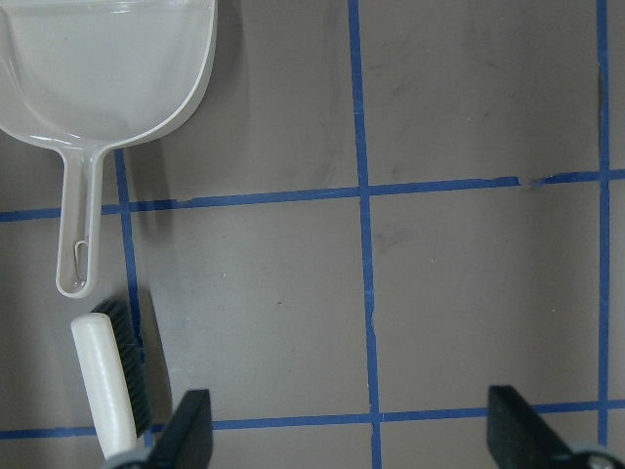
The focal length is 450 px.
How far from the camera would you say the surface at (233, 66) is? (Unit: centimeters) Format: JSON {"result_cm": 44.4}
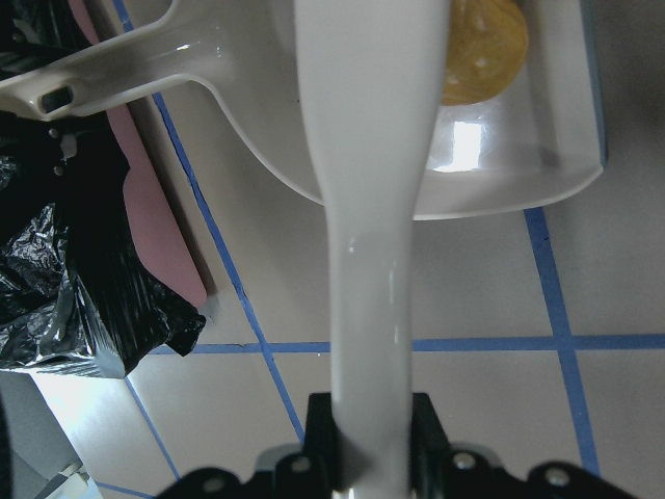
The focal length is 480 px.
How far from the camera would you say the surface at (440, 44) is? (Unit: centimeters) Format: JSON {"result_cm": 13.0}
